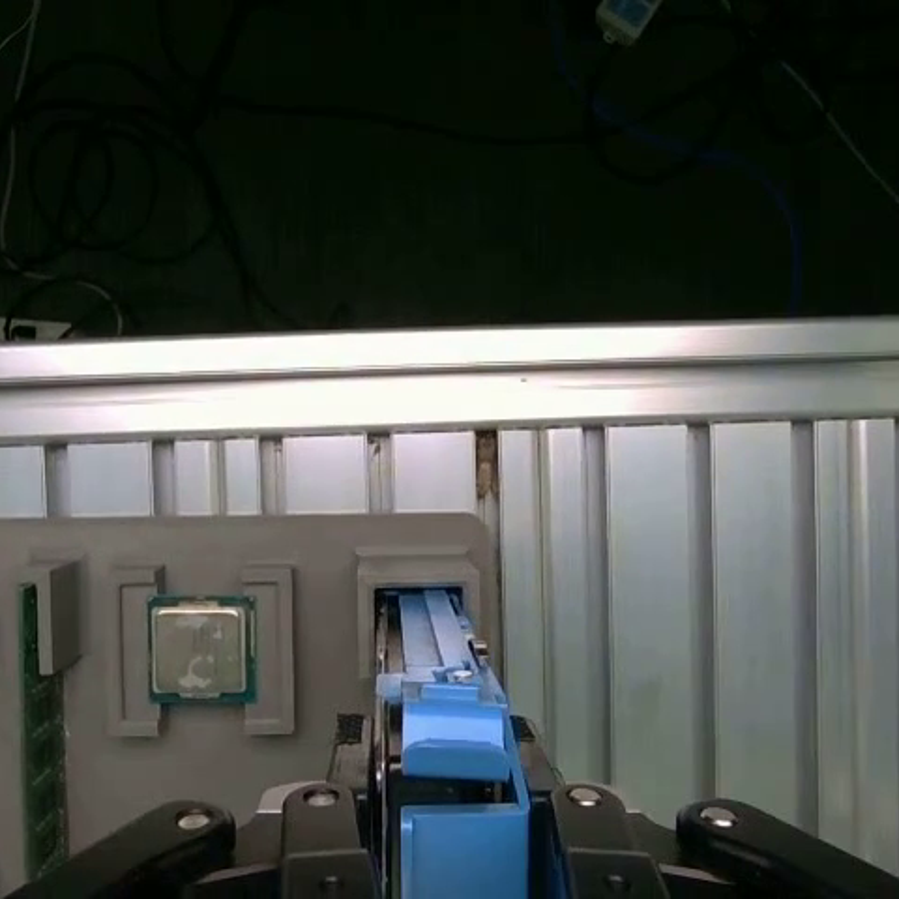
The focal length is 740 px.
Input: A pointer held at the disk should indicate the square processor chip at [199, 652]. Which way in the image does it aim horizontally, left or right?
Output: Left
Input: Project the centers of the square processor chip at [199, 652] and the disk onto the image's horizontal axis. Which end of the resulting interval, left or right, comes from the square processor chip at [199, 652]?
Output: Left
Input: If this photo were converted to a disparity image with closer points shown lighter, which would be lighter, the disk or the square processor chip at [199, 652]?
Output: The disk
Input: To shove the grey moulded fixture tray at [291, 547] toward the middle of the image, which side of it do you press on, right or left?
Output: Left
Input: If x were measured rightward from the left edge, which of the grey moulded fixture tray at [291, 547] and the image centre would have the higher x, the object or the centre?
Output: The centre
